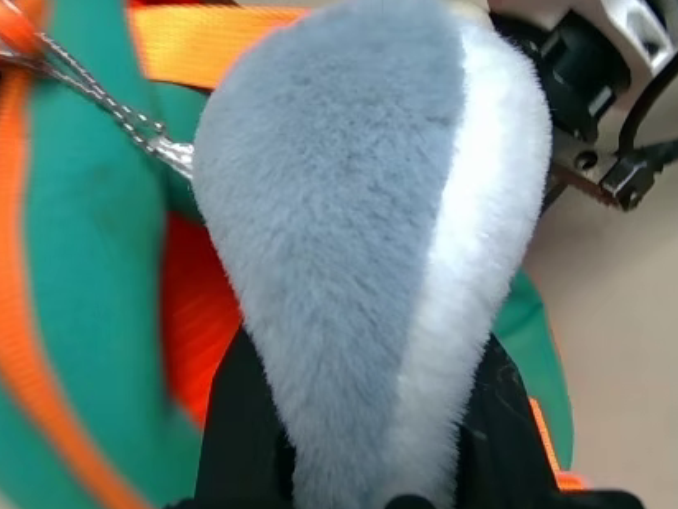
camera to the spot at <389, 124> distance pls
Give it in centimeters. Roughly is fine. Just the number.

9

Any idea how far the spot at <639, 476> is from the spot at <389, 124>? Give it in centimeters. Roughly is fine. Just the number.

23

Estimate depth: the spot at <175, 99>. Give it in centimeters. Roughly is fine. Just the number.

14

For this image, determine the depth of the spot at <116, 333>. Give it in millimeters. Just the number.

121

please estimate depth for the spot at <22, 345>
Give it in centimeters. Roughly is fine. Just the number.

12

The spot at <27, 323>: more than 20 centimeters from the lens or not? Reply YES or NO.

NO.

